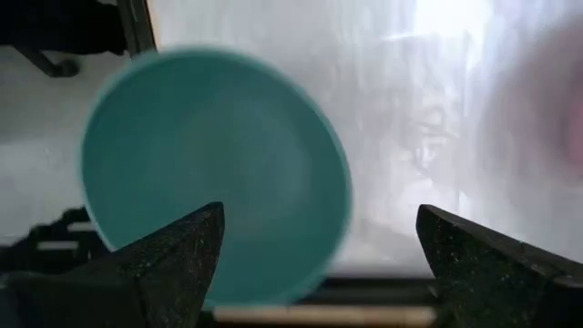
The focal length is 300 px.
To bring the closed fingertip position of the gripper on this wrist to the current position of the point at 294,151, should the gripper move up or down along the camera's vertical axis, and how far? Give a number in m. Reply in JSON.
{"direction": "up", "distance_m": 0.029}

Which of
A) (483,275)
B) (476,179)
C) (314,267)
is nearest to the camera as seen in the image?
(483,275)

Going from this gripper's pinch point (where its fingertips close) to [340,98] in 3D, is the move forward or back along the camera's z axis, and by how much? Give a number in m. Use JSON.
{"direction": "forward", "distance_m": 0.113}

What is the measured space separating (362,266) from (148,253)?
0.772ft

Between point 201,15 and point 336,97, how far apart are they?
0.114 m

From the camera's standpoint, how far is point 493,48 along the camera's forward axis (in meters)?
0.200

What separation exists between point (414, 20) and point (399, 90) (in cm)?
4.7

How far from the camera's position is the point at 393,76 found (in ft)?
0.698

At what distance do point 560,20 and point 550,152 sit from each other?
9.2 centimetres

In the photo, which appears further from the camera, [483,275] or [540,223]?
[540,223]

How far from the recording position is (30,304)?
1.46 inches

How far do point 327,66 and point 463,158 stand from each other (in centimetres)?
12.7

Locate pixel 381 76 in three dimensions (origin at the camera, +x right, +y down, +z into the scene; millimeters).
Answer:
(62, -65, 213)

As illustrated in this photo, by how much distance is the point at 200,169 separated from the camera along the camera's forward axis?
23.8cm

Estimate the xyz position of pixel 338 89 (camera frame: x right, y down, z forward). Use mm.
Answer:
(32, -56, 220)

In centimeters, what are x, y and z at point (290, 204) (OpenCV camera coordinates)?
(-0.5, 3.1, 23.9)

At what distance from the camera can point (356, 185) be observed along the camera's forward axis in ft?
0.803

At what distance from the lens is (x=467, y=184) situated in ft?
0.770

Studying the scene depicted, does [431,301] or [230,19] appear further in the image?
[431,301]

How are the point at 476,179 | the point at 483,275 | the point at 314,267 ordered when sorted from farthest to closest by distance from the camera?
1. the point at 476,179
2. the point at 314,267
3. the point at 483,275

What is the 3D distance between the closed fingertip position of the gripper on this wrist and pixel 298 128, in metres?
0.122

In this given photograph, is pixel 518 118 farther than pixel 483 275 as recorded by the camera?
Yes

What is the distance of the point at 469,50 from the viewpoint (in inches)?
7.96

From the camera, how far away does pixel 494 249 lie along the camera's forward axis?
0.227ft

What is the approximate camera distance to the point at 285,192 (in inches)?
9.43

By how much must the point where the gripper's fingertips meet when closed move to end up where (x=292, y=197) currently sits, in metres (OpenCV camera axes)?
(-0.013, 0.007, 0.129)

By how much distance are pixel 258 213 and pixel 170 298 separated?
0.175 m
